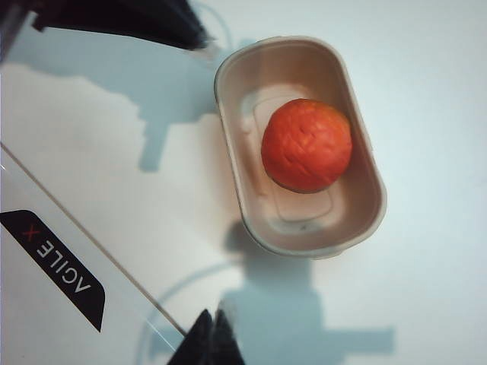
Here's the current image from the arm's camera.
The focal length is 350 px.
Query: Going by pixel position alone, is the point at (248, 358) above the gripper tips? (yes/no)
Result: No
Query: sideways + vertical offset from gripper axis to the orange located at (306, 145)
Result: Right: 1.9 in and down: 1.2 in
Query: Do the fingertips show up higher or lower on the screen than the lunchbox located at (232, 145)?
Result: Lower
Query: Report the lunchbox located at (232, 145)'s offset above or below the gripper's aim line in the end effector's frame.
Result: Down: 1.7 in
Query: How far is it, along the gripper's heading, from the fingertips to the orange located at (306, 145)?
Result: 6.8 in
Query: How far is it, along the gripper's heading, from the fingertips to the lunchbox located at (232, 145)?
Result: 7.7 in
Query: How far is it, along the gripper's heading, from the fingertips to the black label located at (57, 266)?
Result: 6.3 in
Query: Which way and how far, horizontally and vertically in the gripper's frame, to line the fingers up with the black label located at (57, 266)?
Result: Left: 6.5 in and down: 5.7 in
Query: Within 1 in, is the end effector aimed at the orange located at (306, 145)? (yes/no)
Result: No
